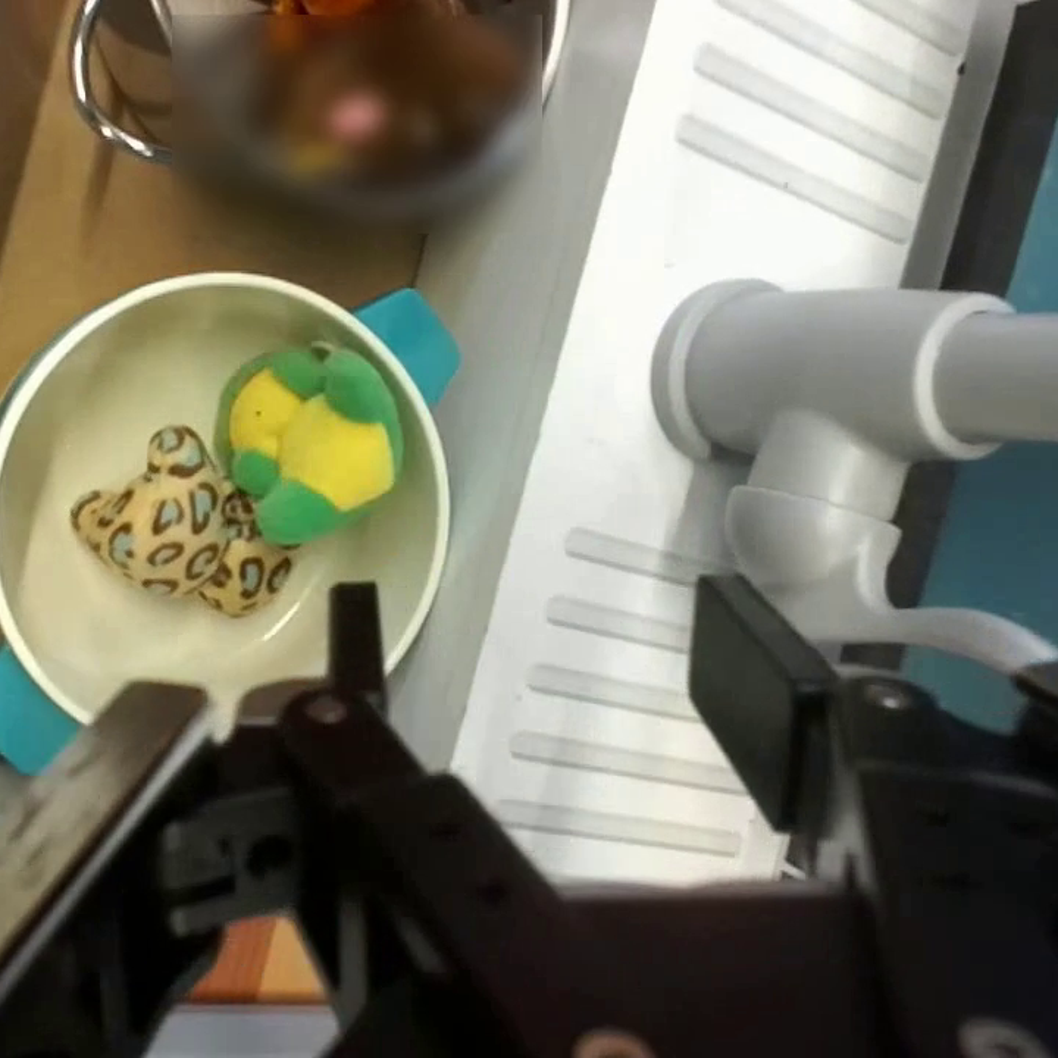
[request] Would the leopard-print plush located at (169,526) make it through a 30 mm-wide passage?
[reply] No.
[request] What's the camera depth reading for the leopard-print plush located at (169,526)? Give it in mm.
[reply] About 295 mm.
